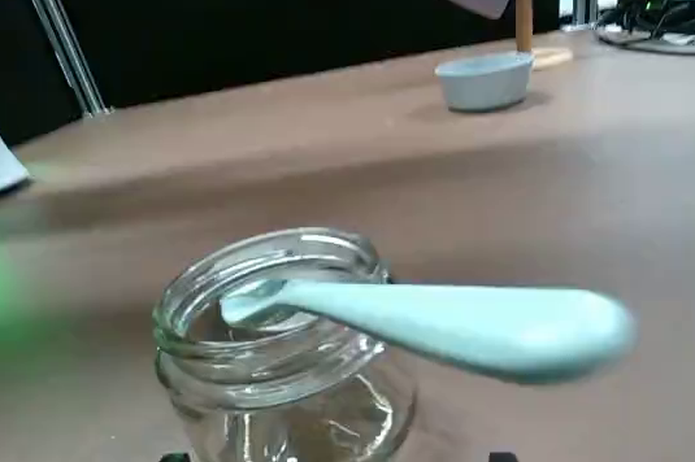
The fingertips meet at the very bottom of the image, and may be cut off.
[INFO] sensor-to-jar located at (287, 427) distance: 18 cm
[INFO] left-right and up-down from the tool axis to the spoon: right 3 cm and up 6 cm
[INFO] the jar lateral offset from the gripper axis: left 2 cm
